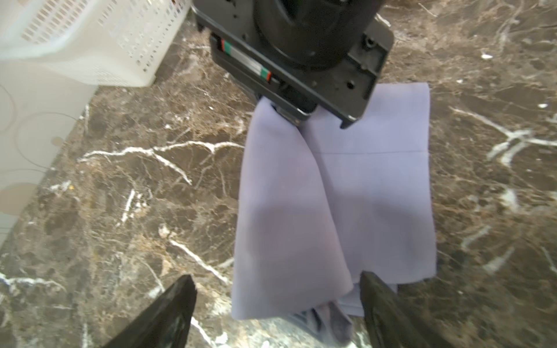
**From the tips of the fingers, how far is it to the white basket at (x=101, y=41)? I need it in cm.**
31.7 centimeters

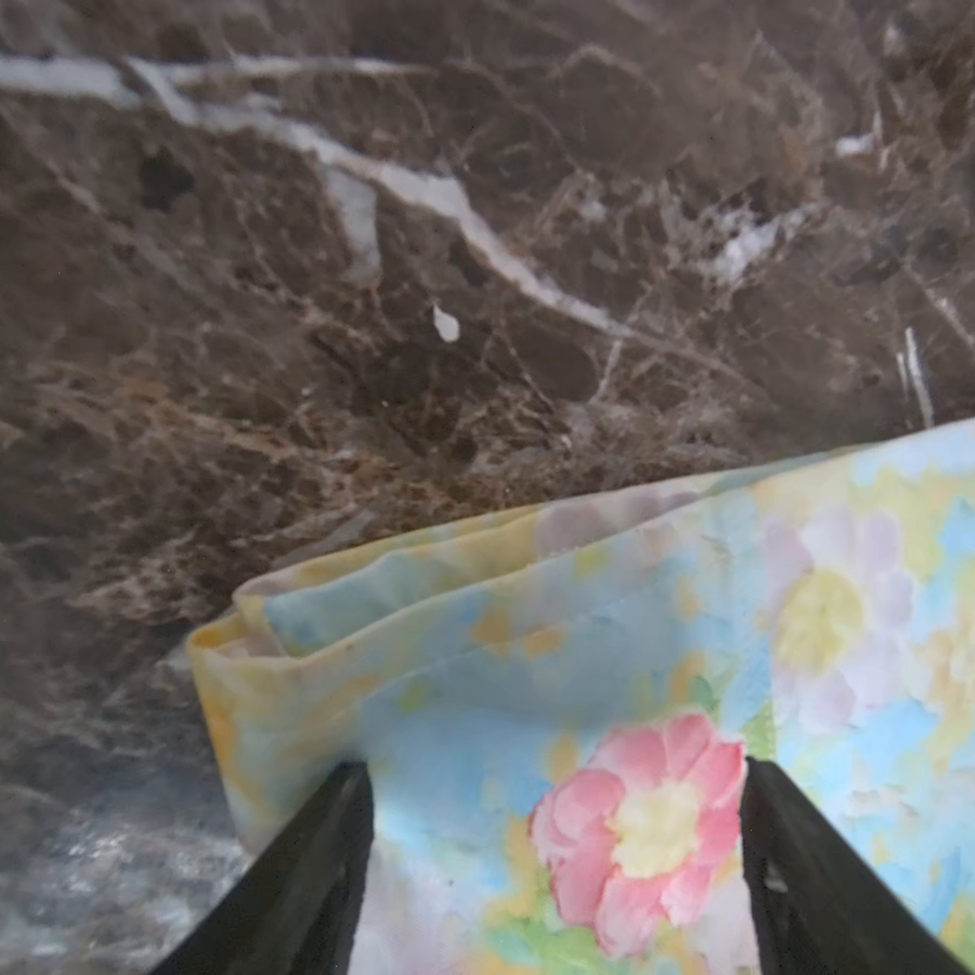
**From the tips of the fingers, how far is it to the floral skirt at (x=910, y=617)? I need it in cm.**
9.5 centimeters

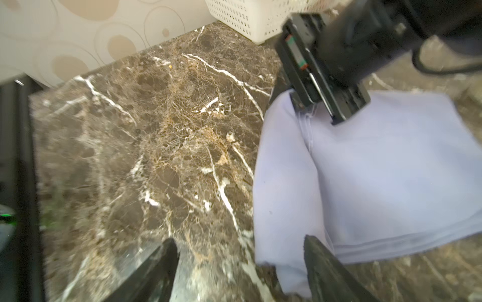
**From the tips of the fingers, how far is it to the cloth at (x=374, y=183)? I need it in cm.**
17.6 centimeters

